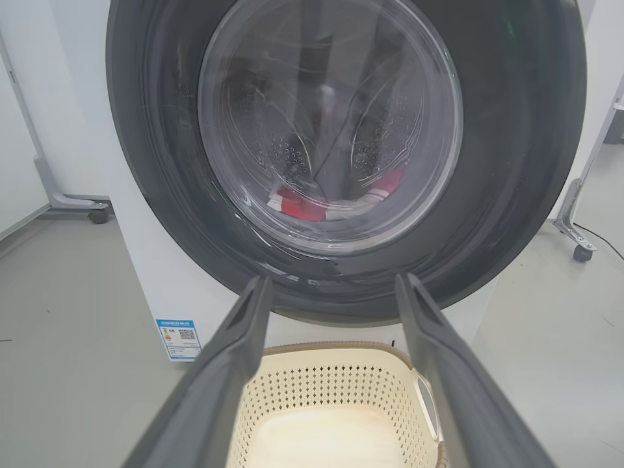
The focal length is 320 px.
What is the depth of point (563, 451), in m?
0.525
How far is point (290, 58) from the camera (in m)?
0.368
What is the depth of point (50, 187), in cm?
92.4
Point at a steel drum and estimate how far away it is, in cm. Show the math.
Location: (276, 143)
Endpoints: (199, 130), (460, 130)
Span in the image = 460 − 199 = 261 px
True span ≈ 31.5 cm
Distance = focal length × true span ÷ span in the image = 320 × 31.5 ÷ 261 = 38.6 cm
